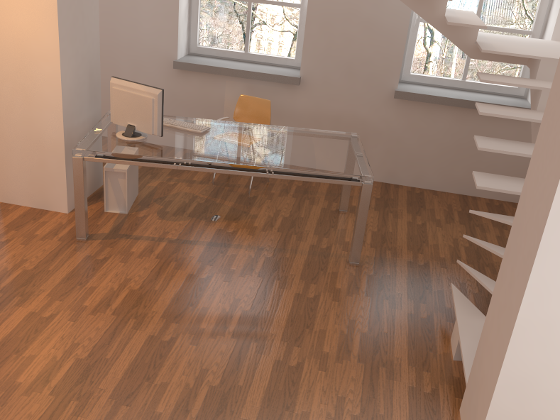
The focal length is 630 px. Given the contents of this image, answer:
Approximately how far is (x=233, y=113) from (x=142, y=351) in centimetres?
313

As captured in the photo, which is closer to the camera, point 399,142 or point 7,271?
point 7,271

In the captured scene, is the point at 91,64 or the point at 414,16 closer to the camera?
the point at 91,64

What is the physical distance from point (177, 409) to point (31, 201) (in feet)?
9.18

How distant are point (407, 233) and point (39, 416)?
3.51 meters

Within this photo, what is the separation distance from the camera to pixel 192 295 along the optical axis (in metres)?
4.35

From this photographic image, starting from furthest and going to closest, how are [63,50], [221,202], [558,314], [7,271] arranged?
[221,202], [63,50], [7,271], [558,314]

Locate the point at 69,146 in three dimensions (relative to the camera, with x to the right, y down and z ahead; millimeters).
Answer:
(-1733, -522, 5152)

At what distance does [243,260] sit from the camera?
16.0 feet

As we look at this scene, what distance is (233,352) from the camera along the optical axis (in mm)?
3808

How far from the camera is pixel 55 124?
5011 mm

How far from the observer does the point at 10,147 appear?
16.9ft

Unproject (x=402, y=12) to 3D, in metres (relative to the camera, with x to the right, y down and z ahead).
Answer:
(1.17, -1.88, 6.04)

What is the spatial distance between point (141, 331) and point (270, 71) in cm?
349

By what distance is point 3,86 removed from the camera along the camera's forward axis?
16.3ft

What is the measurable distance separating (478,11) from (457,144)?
1298mm

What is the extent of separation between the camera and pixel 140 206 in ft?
18.3

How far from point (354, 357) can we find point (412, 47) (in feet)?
12.3

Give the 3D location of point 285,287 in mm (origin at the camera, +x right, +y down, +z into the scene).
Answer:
(41, 565, 4563)

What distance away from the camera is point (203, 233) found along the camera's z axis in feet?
17.1

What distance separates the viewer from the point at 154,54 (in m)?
6.63

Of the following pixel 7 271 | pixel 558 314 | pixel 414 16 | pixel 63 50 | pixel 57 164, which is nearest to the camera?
pixel 558 314

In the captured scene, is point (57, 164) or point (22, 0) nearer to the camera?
point (22, 0)
